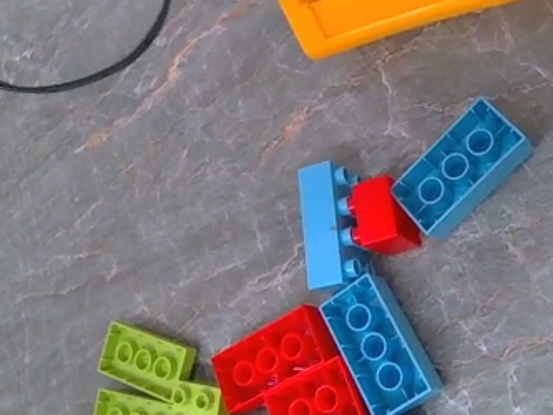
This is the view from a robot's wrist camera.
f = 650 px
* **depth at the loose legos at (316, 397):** 0.313m
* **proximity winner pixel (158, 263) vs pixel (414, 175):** pixel (414, 175)
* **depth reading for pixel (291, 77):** 0.395m
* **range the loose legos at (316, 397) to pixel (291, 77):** 0.190m
